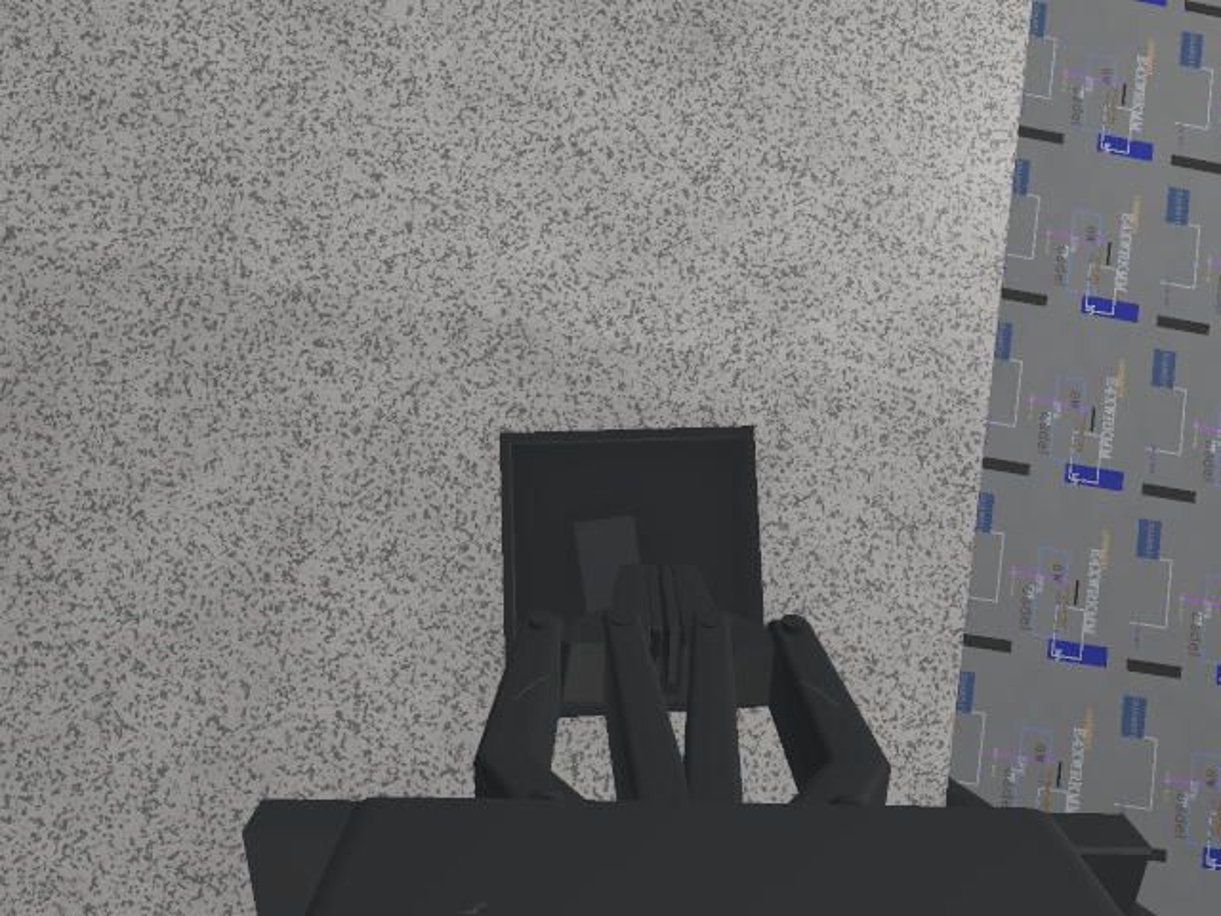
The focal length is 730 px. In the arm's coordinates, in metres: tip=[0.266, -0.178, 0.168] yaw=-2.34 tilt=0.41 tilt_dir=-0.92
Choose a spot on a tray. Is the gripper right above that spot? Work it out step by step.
Tray: at (647, 479)
Spot straight below the gripper: (608, 552)
Gap right in the picture ≈ 0.019 m
Gap up in the picture ≈ 0.035 m
Picture right, in the arm's axes = (cos(yaw), sin(yaw)) = (cos(-2.34), sin(-2.34)) = (-0.696, -0.718)
Picture up, in the arm's axes = (-sin(yaw), cos(yaw)) = (0.718, -0.696)
Move = gap right · picture right + gap up · picture up = 0.019 · (-0.696, -0.718) + 0.035 · (0.718, -0.696) = (0.012, -0.038) m
Goal = tip + move = (0.266, -0.178) + (0.012, -0.038) = (0.278, -0.216) m
Distance to move = √(0.012² + (-0.038)²) = 0.040 m
Lined up (within 0.02 m)? 0.040 ≥ 0.02, so no
